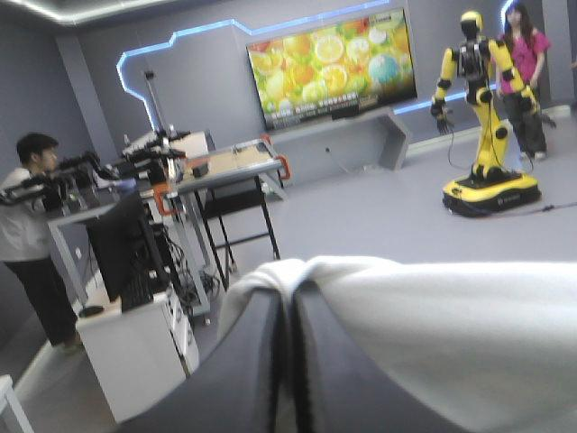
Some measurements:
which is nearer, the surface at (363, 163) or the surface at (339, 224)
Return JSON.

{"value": "surface at (339, 224)"}

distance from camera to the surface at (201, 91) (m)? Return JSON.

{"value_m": 4.71}

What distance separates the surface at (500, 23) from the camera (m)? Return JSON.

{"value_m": 4.50}

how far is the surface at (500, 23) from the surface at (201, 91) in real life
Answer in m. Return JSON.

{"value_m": 3.10}

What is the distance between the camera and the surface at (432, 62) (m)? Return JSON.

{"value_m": 4.60}

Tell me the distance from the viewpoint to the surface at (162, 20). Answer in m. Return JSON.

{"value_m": 4.54}

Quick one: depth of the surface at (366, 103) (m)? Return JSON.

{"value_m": 4.63}

